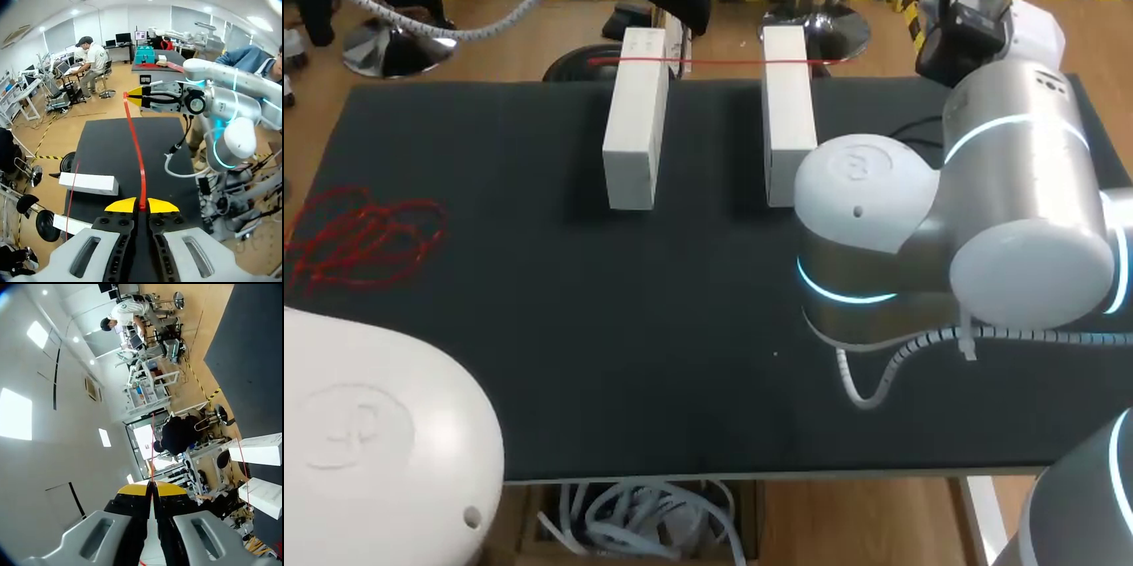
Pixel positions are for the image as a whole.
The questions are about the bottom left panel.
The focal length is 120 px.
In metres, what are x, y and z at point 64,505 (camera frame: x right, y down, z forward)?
(-1.114, 1.101, 1.217)

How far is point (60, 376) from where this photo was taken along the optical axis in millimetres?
2163

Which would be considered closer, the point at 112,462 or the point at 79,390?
the point at 79,390

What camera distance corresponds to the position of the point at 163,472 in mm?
5720

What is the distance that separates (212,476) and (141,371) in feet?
15.893

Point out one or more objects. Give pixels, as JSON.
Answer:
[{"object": "tape", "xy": [152, 454]}]

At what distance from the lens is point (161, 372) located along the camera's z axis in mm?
4470

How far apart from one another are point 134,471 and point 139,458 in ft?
2.561

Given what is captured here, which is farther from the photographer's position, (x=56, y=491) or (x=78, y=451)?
(x=78, y=451)

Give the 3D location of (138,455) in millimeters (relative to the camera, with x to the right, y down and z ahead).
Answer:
(-150, 1585, 6258)

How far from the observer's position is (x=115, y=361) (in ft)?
17.316

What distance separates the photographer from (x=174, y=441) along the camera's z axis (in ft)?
5.042

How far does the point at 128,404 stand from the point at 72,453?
3164 millimetres

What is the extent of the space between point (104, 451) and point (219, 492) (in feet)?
9.900

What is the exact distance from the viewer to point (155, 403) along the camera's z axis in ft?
15.271

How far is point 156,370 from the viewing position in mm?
4762

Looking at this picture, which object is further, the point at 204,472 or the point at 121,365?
the point at 121,365

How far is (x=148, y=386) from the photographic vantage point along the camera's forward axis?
4.635 metres
